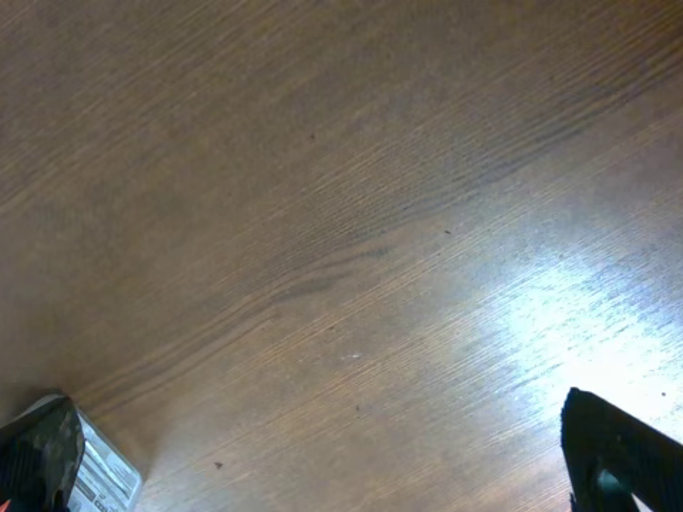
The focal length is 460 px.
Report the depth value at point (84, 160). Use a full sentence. Along the camera's viewing axis, point (84, 160) is 31.9 cm out.
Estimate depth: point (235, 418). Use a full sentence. The depth of point (235, 418) is 36.8 cm.
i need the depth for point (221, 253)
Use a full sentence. The camera sees point (221, 253) at a depth of 33.9 cm.
